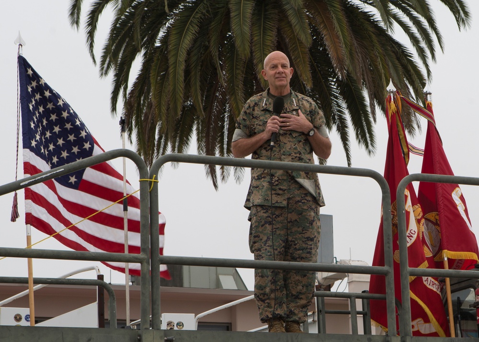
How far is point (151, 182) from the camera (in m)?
8.25
